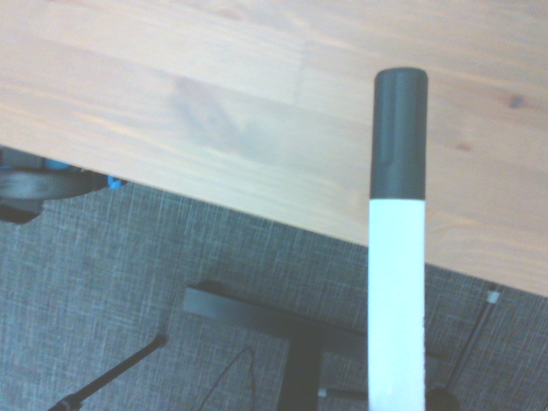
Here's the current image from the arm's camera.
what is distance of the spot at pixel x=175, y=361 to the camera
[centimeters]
129 centimeters.

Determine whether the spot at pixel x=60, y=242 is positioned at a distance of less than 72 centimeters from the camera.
No.

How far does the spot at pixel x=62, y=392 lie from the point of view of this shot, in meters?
1.36 meters.

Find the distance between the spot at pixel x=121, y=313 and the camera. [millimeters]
1278 millimeters.

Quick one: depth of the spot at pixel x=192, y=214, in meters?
1.18 meters.

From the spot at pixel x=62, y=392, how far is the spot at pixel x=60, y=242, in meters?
0.42 meters.

